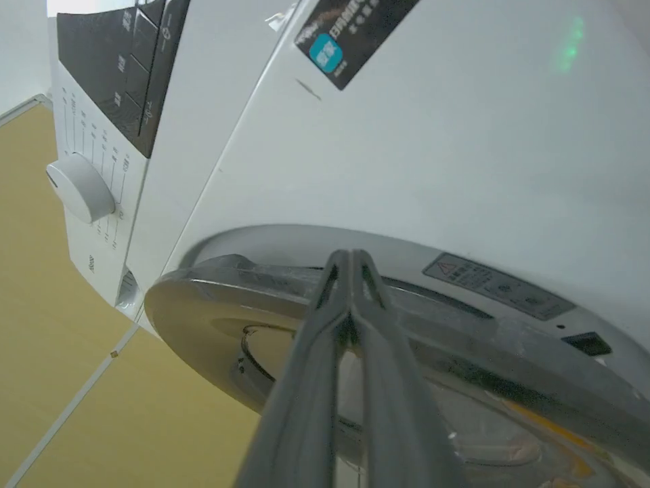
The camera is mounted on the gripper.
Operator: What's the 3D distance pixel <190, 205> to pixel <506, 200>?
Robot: Somewhere around 7.7 inches.
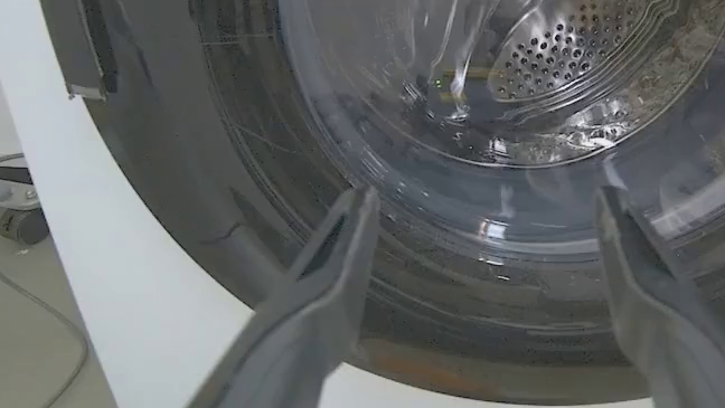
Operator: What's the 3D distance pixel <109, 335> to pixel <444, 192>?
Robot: Somewhere around 10.4 inches.
